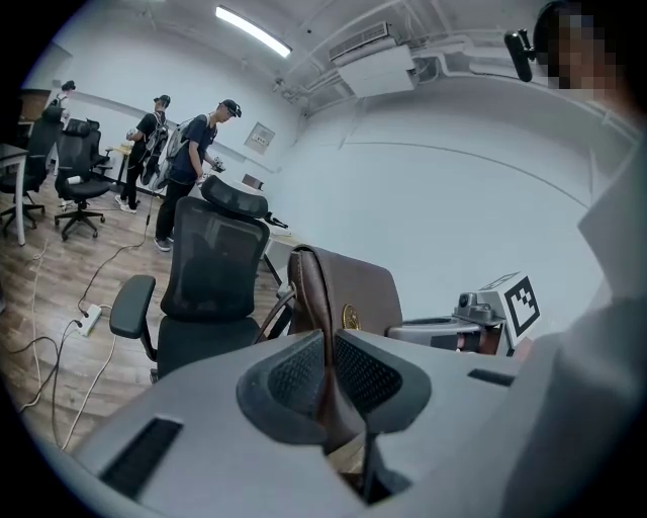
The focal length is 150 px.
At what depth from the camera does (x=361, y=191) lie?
144.1cm

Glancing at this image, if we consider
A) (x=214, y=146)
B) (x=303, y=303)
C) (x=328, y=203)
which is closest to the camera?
(x=303, y=303)

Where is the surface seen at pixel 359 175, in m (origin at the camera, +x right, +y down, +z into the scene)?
(0.368, -0.879, 1.504)

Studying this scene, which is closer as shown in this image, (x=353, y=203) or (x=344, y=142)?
(x=353, y=203)

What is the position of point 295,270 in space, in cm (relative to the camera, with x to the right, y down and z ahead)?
(-2.2, 1.0, 11.2)

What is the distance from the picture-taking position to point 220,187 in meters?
0.627

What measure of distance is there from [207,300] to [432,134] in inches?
84.04

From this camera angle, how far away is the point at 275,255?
221.6 centimetres

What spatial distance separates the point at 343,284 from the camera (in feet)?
0.411

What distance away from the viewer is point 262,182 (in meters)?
2.851

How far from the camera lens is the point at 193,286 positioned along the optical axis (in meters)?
0.580

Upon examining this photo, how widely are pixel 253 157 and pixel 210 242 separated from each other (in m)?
2.990

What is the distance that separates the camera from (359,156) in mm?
1568

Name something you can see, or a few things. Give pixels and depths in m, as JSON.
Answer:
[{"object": "bag", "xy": [355, 299], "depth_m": 0.130}, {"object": "chair", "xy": [207, 293], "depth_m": 0.631}]

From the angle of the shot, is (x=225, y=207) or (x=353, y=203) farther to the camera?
(x=353, y=203)

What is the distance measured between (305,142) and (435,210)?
8.904 feet

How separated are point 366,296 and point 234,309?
2.732 feet

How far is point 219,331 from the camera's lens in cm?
60.3
